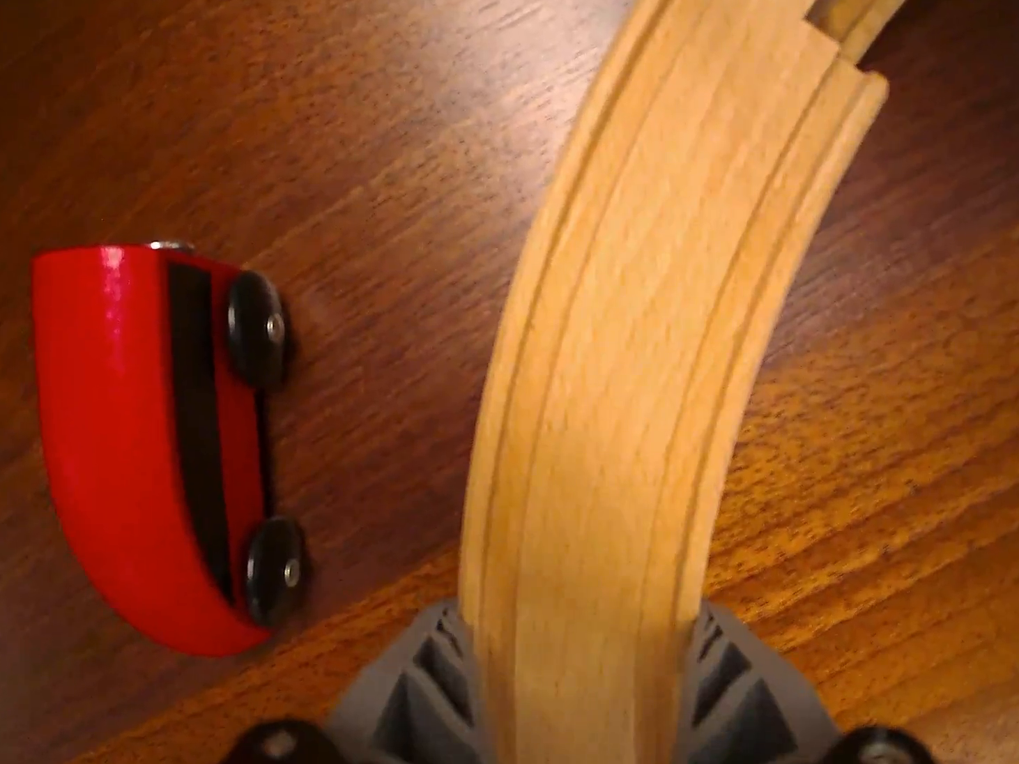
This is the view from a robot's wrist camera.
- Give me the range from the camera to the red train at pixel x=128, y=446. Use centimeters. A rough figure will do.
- Roughly 9 cm from the viewpoint.
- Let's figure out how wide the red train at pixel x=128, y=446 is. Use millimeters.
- Somewhere near 36 mm.
